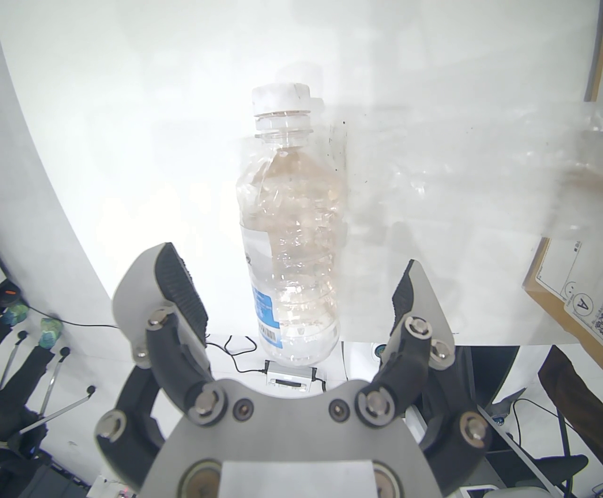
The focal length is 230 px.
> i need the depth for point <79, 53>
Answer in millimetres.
134 millimetres
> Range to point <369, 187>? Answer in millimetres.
161 millimetres
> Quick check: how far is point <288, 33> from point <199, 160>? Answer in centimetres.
9.8 centimetres
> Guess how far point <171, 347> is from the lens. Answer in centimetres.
7.3 centimetres
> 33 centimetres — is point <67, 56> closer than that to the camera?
Yes
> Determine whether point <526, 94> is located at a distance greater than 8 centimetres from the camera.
Yes
